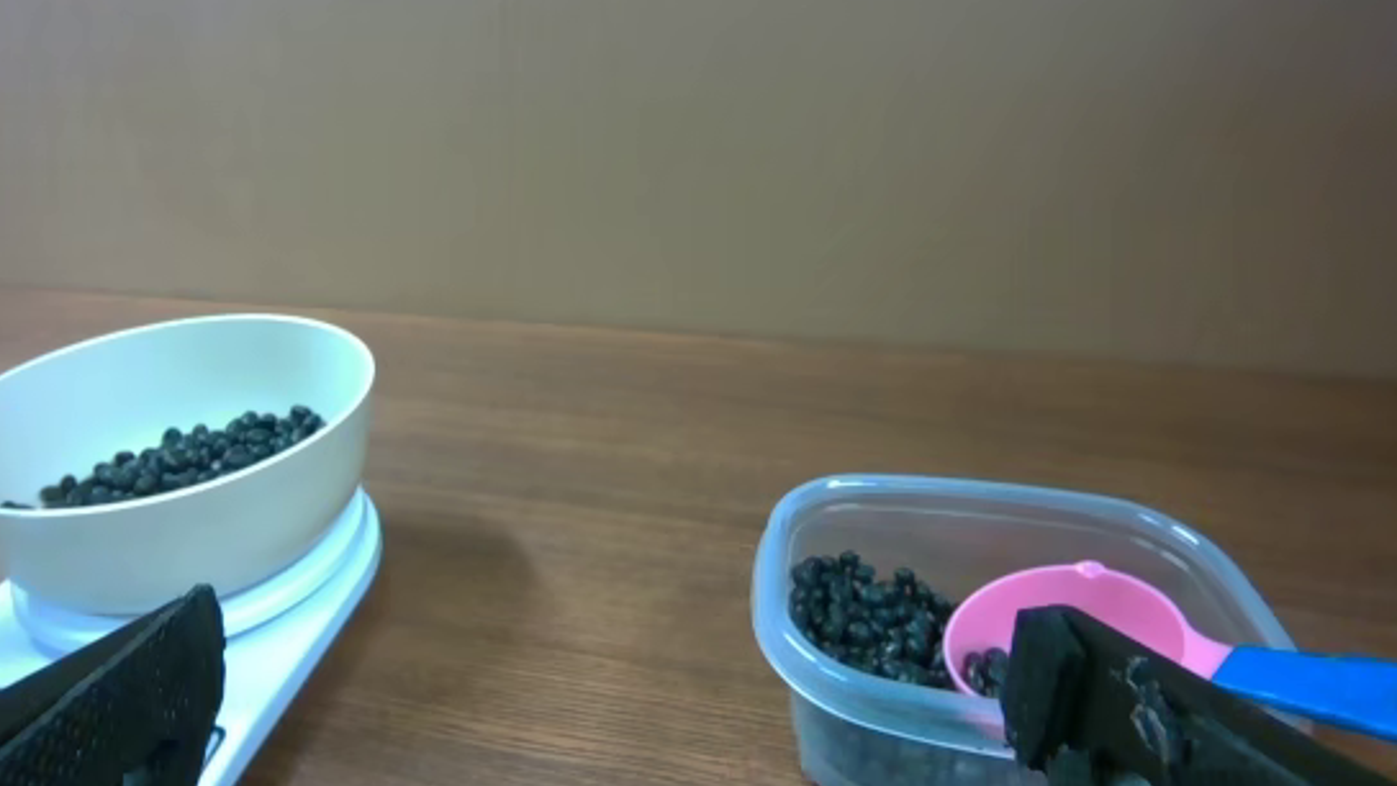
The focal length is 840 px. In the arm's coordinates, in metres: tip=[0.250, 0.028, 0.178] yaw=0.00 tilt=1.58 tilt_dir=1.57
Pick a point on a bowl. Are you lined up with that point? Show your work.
Bowl: pixel (152, 507)
Going straight down, the gripper lands: below the picture
Error right in the picture ~ -0.158 m
Error up in the picture ~ 0.152 m
Picture right, in the arm's axes = (cos(yaw), sin(yaw)) = (cos(0.00), sin(0.00)) = (1.000, 0.000)
Picture up, in the arm's axes = (-sin(yaw), cos(yaw)) = (0.000, 1.000)
Move = error right * picture right + error up * picture up = -0.158 * (1.000, 0.000) + 0.152 * (0.000, 1.000) = (-0.158, 0.152) m
Goal = tip + move = (0.250, 0.028) + (-0.158, 0.152) = (0.092, 0.180) m
Distance to move = sqrt((-0.158)**2 + 0.152**2) = 0.219 m
Lined up (within 0.02 m)? 0.219 >= 0.02, so no
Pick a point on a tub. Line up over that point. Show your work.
Tub: pixel (841, 520)
Going straight down, the gripper lands: below the picture
Error right in the picture ~ 0.081 m
Error up in the picture ~ 0.197 m
Picture right, in the arm's axes = (cos(yaw), sin(yaw)) = (cos(0.00), sin(0.00)) = (1.000, 0.000)
Picture up, in the arm's axes = (-sin(yaw), cos(yaw)) = (0.000, 1.000)
Move = error right * picture right + error up * picture up = 0.081 * (1.000, 0.000) + 0.197 * (0.000, 1.000) = (0.081, 0.197) m
Goal = tip + move = (0.250, 0.028) + (0.081, 0.197) = (0.331, 0.225) m
Distance to move = sqrt(0.081**2 + 0.197**2) = 0.213 m
Already lined up (within 0.02 m)? 0.213 >= 0.02, so no
